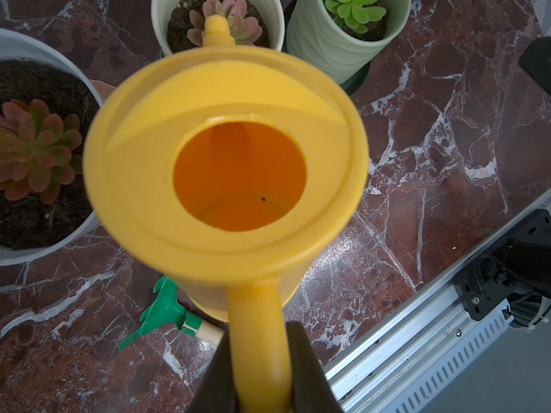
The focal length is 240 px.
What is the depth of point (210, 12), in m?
0.194
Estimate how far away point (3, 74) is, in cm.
15.8
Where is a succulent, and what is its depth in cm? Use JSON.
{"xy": [26, 162], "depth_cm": 15.3}
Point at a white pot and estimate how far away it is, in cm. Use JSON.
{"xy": [319, 42], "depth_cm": 23.8}
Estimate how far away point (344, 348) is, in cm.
31.6
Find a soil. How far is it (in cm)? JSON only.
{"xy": [24, 223], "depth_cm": 16.1}
